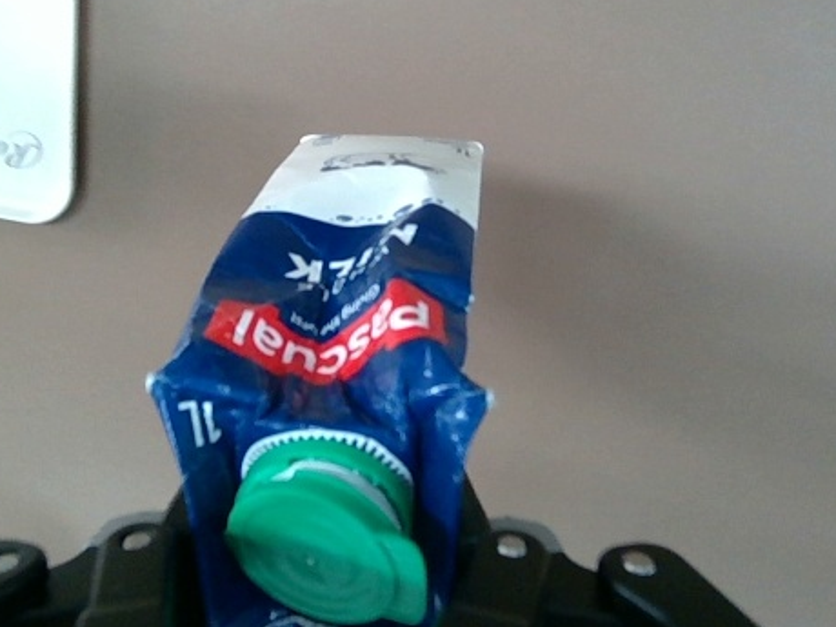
the green cap at (320,517) width across (centimetres) ... 3
